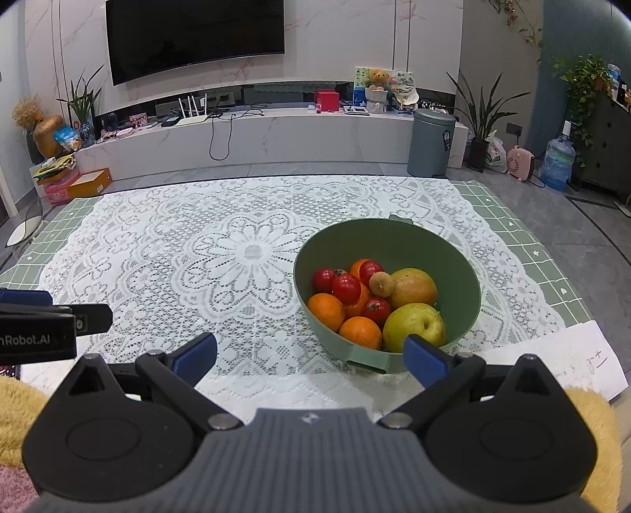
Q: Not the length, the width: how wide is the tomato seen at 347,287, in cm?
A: It's about 3.0 cm across.
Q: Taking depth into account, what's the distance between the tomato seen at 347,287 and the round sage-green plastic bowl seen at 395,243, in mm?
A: 107 mm
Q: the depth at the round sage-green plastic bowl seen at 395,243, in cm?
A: About 36.9 cm from the camera.
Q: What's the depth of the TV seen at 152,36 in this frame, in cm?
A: 125.6 cm or so.
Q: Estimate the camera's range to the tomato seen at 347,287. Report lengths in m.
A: Around 0.308 m.
